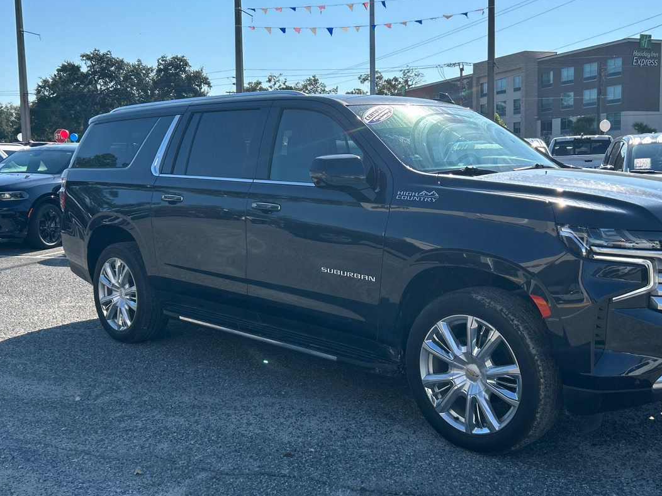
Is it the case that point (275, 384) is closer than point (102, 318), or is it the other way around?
point (275, 384)

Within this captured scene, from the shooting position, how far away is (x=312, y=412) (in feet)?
14.1

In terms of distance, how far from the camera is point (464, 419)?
369 centimetres

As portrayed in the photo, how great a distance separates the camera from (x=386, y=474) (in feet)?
11.4

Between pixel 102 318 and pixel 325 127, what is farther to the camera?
pixel 102 318

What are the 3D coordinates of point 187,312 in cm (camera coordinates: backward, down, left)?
(-534, 49, 108)

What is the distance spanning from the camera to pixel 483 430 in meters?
3.61

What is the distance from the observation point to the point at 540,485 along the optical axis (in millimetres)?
3333

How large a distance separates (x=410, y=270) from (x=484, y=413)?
0.83 metres

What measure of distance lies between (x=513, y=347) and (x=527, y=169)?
1359 millimetres

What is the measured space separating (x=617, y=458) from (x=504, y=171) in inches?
67.0

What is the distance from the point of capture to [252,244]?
4.65 m

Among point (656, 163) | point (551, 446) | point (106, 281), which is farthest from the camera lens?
point (656, 163)

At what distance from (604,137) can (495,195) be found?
19.2m

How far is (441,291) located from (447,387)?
1.69 feet

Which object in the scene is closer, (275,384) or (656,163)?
(275,384)

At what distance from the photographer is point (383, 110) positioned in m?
4.49

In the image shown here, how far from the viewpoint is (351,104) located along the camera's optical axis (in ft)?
14.6

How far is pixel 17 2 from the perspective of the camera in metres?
22.4

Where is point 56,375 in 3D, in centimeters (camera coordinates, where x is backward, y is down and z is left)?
(-512, 92, 197)

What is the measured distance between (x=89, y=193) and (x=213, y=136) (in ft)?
5.14

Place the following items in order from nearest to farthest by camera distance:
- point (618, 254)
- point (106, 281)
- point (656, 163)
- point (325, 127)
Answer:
1. point (618, 254)
2. point (325, 127)
3. point (106, 281)
4. point (656, 163)

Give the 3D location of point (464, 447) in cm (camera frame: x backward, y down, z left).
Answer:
(-369, 104, -70)
